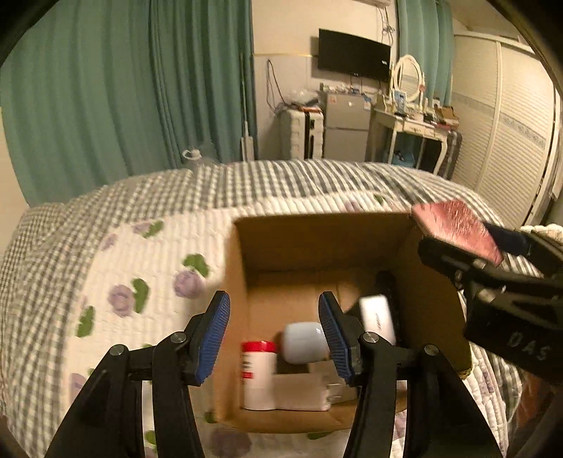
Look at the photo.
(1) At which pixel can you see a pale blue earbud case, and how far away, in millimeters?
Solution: (302,344), 213 mm
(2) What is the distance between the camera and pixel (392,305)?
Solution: roughly 225 mm
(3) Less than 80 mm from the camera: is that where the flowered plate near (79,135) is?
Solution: I can't see the flowered plate here.
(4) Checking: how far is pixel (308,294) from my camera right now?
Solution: roughly 270 mm
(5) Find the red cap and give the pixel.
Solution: (259,346)
